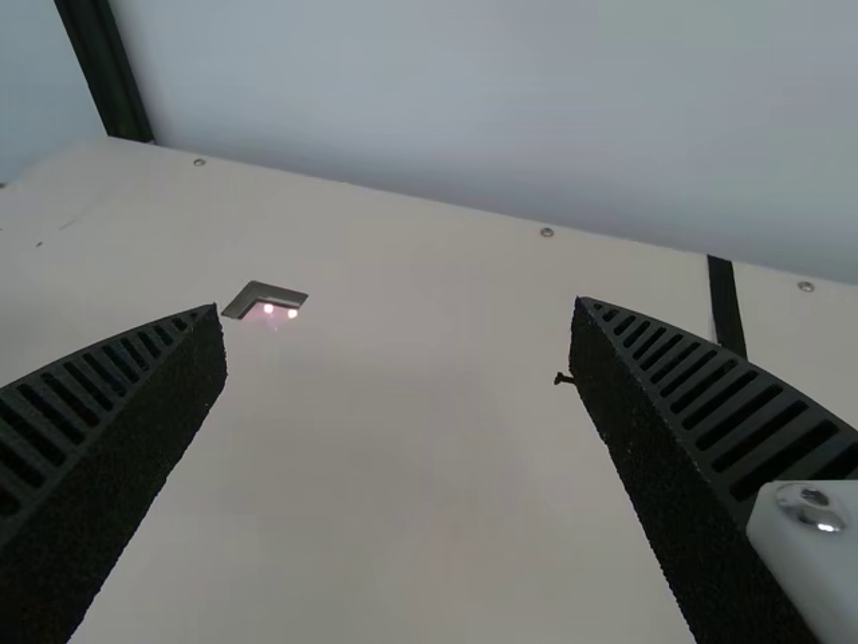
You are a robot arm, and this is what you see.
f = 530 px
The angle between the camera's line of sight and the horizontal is 44°.
